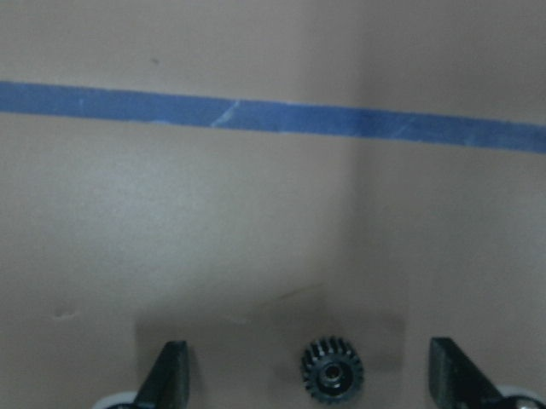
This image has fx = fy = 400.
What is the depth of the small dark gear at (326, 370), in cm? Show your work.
Physical span ~ 2.2 cm
Opposite edges: (303, 375), (361, 364)
Span in pixels = sqrt((361 - 303)**2 + (375 - 364)**2) = 59 px
Distance from the camera = focal length * physical span / span in pixels = 400 * 2.2 / 59 = 14.9 cm
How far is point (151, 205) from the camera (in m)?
0.14
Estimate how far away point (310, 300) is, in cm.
14.7
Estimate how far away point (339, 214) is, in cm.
14.4
